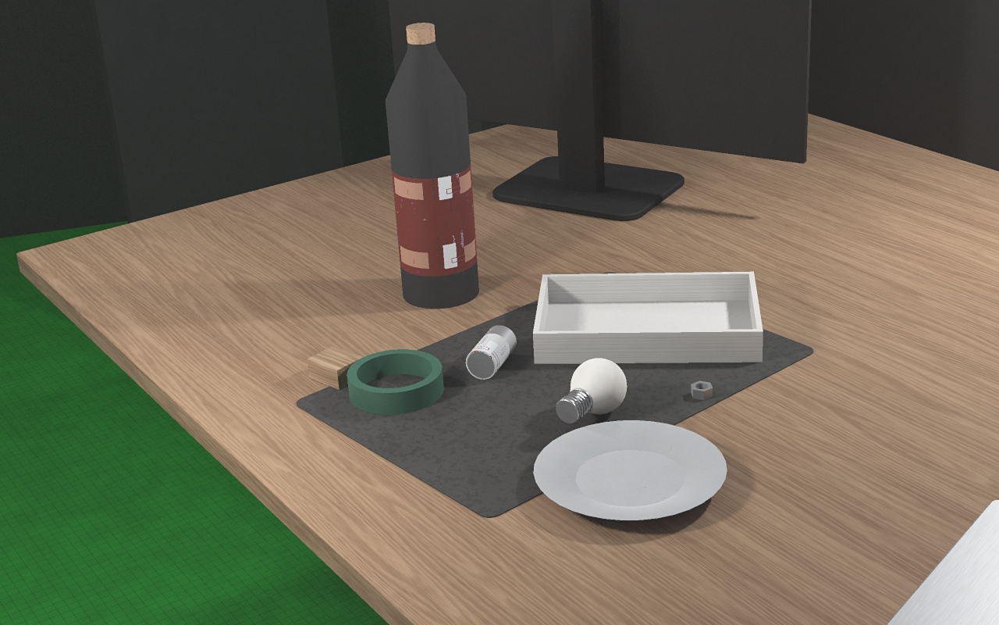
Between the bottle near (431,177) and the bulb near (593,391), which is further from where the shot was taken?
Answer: The bottle
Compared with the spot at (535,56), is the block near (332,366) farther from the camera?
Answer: No
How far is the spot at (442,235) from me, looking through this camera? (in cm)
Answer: 164 cm
